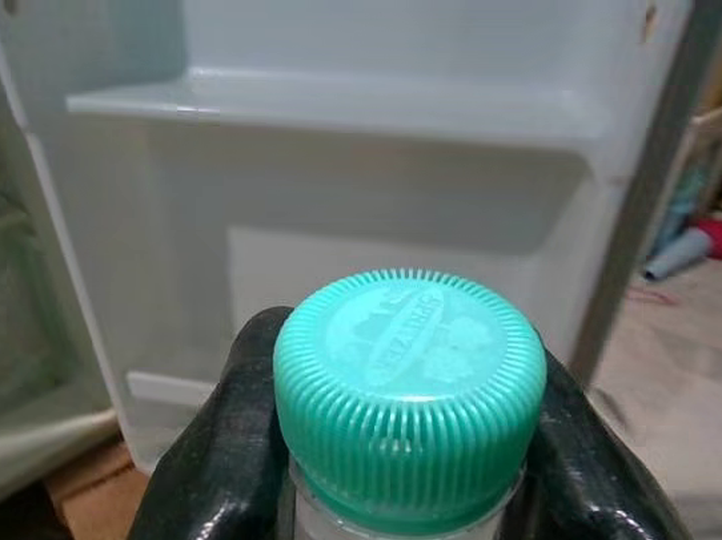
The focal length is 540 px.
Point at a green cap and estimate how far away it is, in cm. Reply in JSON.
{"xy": [410, 371], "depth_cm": 6.1}
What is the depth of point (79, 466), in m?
0.618
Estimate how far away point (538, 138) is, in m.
0.293
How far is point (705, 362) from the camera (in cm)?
112.5
